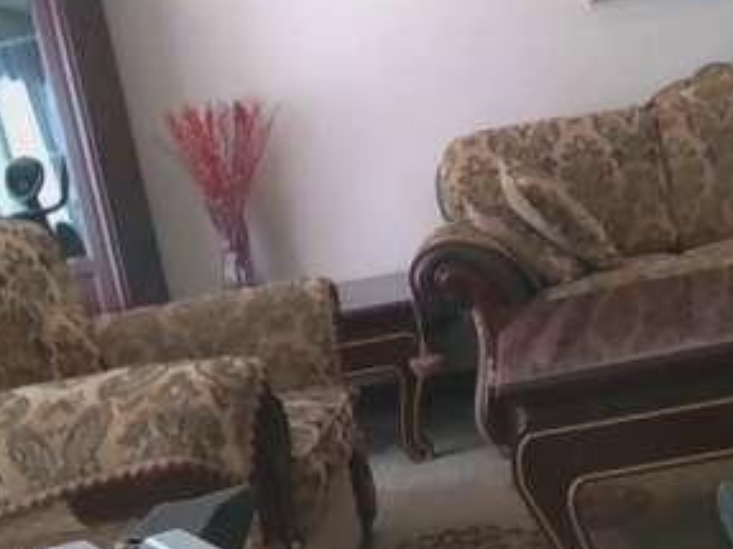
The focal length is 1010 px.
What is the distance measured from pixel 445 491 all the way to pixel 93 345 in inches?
41.23

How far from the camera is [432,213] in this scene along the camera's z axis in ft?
12.389

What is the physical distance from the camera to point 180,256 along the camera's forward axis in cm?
390.5

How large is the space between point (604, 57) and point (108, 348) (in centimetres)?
213.3

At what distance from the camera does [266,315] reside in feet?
7.913

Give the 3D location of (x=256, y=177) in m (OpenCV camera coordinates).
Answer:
(-0.407, -0.365, 3.838)

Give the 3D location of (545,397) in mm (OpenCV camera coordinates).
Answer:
(306, 209, 1699)

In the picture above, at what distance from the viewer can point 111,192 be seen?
3560mm

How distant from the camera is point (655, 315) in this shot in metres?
2.013

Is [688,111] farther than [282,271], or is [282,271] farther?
[282,271]

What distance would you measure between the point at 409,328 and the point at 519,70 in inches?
47.69

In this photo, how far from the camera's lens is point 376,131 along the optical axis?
3.766 metres

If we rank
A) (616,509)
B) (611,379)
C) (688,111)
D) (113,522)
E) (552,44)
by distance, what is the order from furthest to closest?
(552,44) > (688,111) > (616,509) > (611,379) > (113,522)

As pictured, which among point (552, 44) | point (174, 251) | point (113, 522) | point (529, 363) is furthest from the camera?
point (174, 251)

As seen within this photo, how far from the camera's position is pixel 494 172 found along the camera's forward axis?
3.358 m

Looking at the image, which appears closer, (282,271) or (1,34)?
(1,34)

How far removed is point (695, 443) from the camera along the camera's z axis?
1.696 m

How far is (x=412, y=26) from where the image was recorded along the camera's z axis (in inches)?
145.85

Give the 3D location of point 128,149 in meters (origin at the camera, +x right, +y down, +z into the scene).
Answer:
(-0.871, -0.463, 3.793)

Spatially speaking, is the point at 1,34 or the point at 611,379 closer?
the point at 611,379

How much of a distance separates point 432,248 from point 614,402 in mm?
1217

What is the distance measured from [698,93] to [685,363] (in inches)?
78.83

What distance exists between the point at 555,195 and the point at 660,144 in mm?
648
